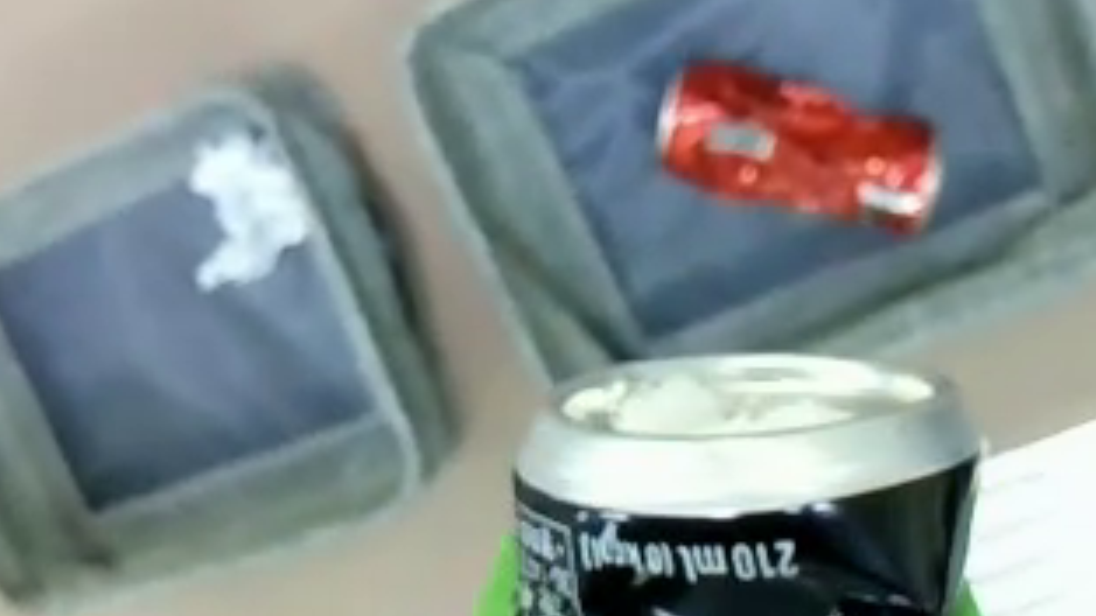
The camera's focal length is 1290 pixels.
[request] How long is the crushed red can in reality? Give it in meters.
[reply] 0.13 m
